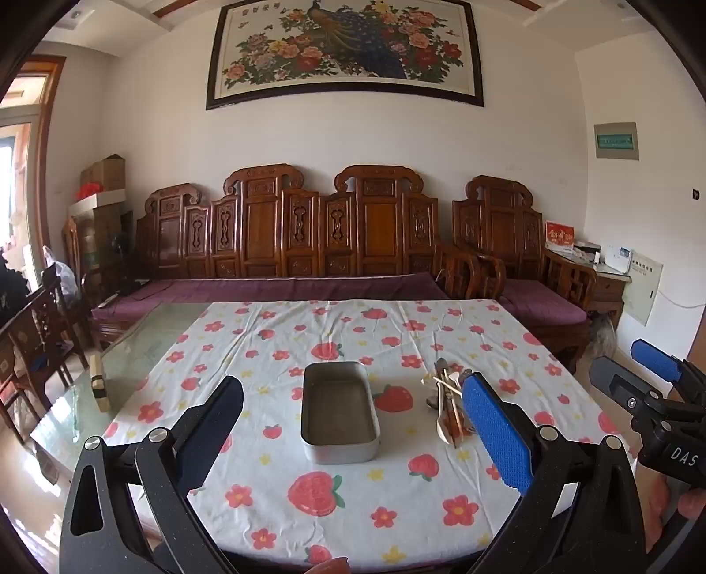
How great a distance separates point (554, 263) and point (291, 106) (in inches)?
76.05

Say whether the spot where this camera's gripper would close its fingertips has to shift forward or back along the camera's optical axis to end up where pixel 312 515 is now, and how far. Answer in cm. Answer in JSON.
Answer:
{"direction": "forward", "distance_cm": 15.4}

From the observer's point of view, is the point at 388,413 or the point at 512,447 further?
the point at 388,413

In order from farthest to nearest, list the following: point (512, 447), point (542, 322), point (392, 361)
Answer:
point (542, 322), point (392, 361), point (512, 447)

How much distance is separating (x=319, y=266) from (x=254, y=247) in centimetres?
41.9

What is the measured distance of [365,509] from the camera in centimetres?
29.7

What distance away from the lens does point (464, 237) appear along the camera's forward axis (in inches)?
60.49

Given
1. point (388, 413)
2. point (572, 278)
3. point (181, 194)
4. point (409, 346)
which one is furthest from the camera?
point (181, 194)

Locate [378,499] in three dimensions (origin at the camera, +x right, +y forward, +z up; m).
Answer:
(0.037, 0.313, -0.285)

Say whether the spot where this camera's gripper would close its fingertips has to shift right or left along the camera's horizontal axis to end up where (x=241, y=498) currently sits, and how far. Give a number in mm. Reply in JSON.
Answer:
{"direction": "left", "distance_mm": 163}

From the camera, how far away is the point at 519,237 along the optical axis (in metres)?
1.515

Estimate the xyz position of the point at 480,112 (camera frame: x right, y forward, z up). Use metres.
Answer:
(0.834, 1.306, 1.224)

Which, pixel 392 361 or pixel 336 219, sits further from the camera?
pixel 336 219

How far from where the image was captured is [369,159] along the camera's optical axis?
1.463 metres

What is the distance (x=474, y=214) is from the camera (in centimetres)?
150.9

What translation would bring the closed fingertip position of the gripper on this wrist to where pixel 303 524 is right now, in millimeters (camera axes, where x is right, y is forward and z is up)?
(-66, 140, -268)

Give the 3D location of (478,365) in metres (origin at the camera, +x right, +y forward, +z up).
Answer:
(0.307, 0.599, -0.159)

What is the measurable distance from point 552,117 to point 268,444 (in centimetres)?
243.3

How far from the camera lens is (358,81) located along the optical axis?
49.17 inches

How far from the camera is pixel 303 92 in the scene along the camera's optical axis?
1280 mm

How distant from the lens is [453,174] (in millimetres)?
1480

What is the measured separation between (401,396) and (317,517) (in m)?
0.298

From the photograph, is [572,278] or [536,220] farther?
[536,220]

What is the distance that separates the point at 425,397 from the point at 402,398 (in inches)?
1.86

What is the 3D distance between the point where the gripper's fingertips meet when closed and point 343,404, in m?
0.405

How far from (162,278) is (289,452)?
68.23 inches

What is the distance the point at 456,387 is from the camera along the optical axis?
1.712 feet
